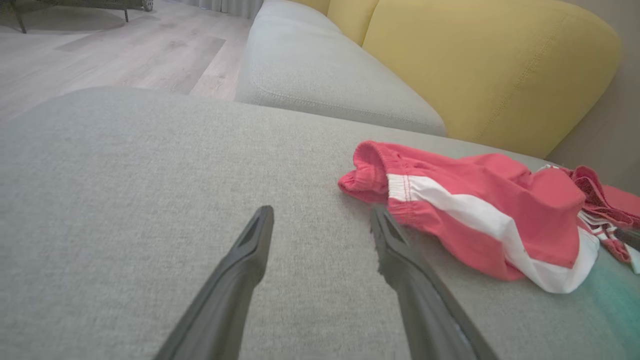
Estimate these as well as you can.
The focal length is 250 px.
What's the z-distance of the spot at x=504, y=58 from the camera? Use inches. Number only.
22.2
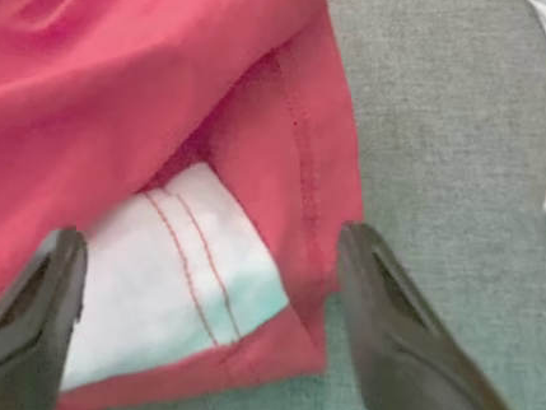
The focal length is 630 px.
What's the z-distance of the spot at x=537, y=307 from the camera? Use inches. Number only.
6.0
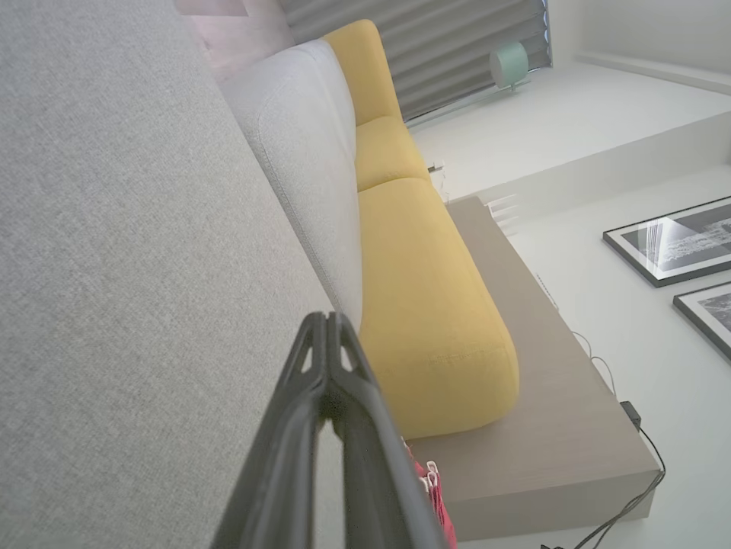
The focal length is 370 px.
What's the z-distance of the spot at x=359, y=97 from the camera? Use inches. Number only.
90.3
